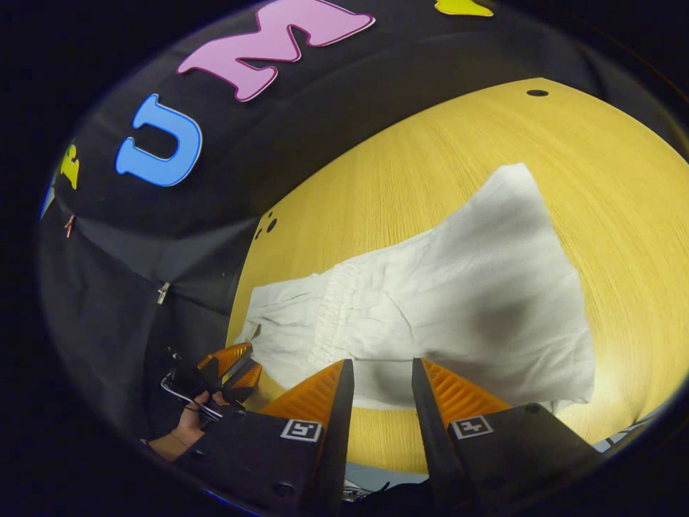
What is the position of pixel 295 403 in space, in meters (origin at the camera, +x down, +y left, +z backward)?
(0.077, 0.026, -0.087)

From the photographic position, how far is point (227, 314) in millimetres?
951

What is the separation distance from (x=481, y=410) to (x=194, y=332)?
105.3cm

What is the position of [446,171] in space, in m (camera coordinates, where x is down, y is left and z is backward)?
(-0.168, -0.166, -0.332)

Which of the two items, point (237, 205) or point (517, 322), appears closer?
point (517, 322)

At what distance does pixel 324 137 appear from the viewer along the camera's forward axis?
0.564 metres

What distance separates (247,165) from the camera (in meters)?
0.595

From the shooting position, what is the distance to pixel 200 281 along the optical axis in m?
0.850

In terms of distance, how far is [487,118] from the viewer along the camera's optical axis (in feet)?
1.044

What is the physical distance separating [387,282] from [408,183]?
232mm

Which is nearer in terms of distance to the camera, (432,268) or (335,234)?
(432,268)

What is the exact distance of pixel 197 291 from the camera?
84.8cm

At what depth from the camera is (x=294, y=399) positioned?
0.091m

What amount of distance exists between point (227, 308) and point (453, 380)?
1.062 metres

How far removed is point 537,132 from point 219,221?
38.21 inches

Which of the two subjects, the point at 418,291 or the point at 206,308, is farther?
the point at 206,308

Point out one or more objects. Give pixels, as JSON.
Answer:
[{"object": "yellow wooden table", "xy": [563, 166]}, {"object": "crumpled white cotton trousers", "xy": [463, 301]}]

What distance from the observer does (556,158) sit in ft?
0.597
